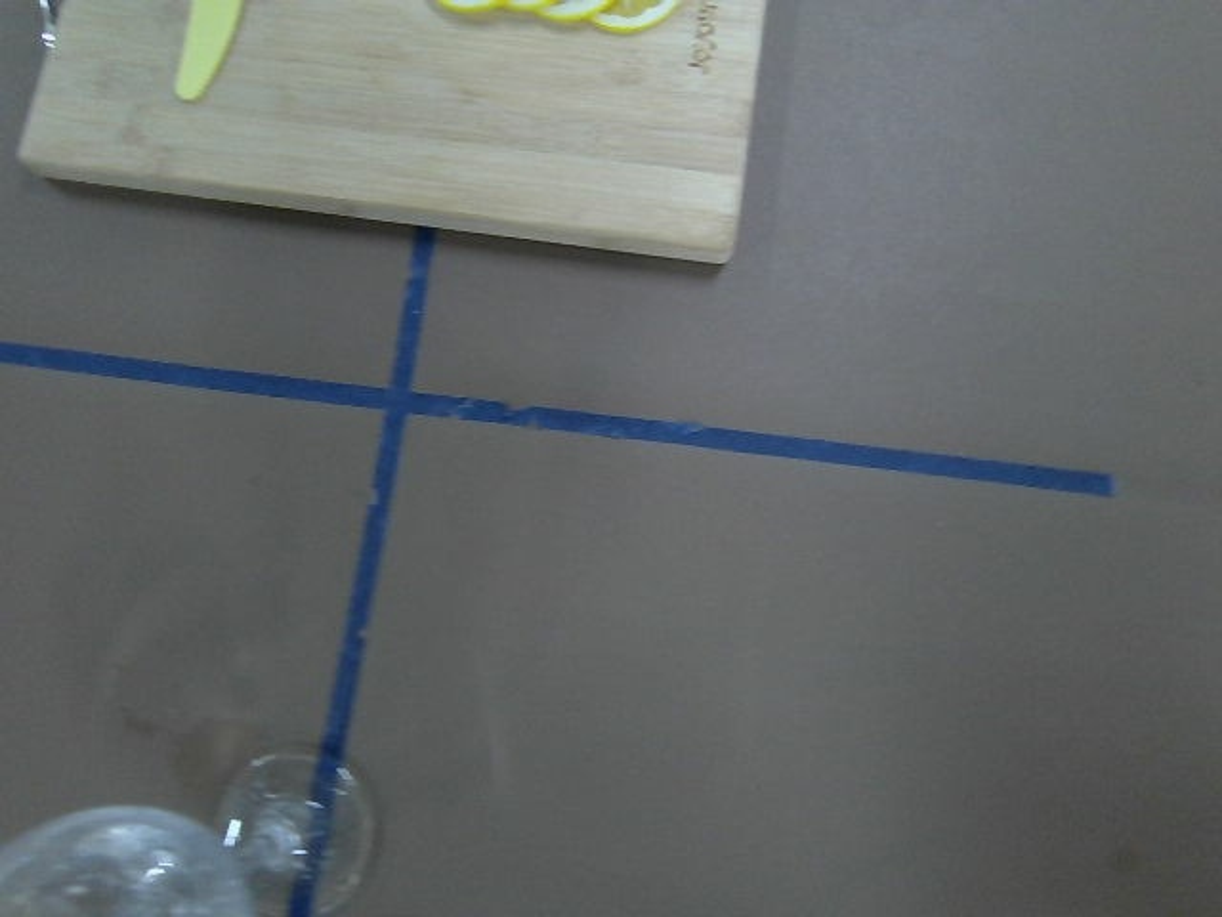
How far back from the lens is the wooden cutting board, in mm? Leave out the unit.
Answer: 405
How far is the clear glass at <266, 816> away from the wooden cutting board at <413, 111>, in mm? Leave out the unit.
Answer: 316
